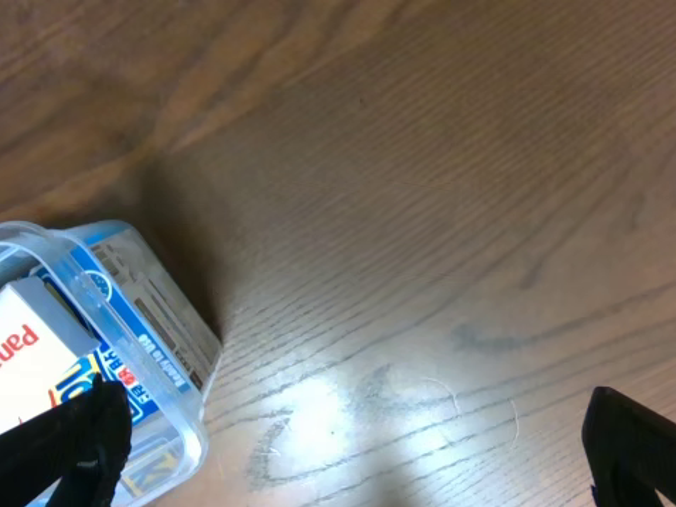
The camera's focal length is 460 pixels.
1. How far must I push the gripper forward so the fingertips line up with the container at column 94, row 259?
(A) 218 mm
(B) 110 mm
(B)
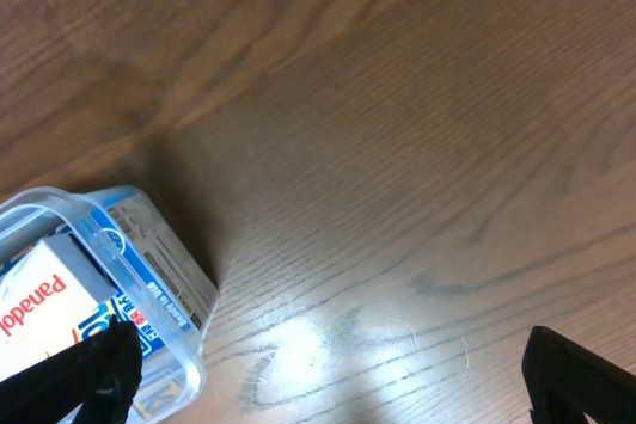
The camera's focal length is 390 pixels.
2. How far must I push the gripper forward so the fingertips line up with the container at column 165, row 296?
(A) 72 mm
(B) 106 mm
(B)
